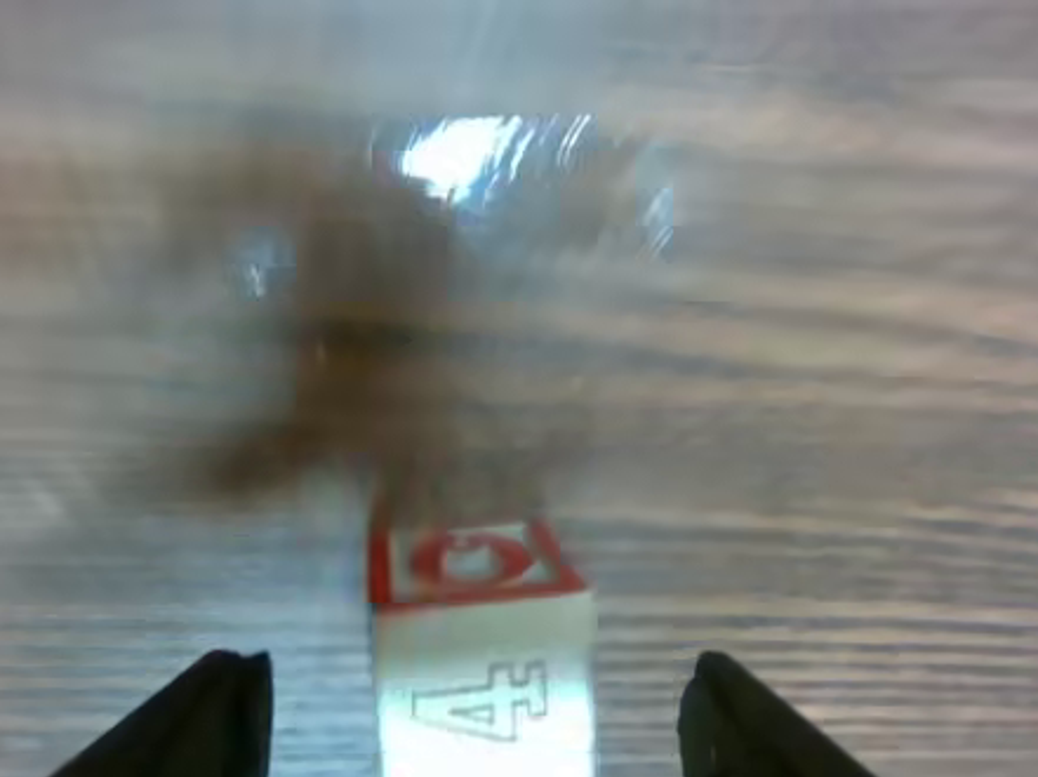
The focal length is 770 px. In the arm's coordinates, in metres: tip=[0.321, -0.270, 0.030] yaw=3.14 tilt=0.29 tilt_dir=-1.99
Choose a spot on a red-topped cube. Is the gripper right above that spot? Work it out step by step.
Red-topped cube: pixel (486, 618)
Where the gripper would land: (440, 686)
Error right in the image ≈ 0.006 m
Error up in the image ≈ 0.009 m
Image right, in the arm's axes = (cos(yaw), sin(yaw)) = (cos(3.14), sin(3.14)) = (-1.000, 0.002)
Image up, in the arm's axes = (-sin(yaw), cos(yaw)) = (-0.002, -1.000)
Move = error right · image right + error up · image up = 0.006 · (-1.000, 0.002) + 0.009 · (-0.002, -1.000) = (-0.006, -0.009) m
Goal = tip + move = (0.321, -0.270) + (-0.006, -0.009) = (0.315, -0.279) m
Distance to move = √((-0.006)² + (-0.009)²) = 0.011 m
Lined up (within 0.02 m)? 0.011 < 0.02, so yes
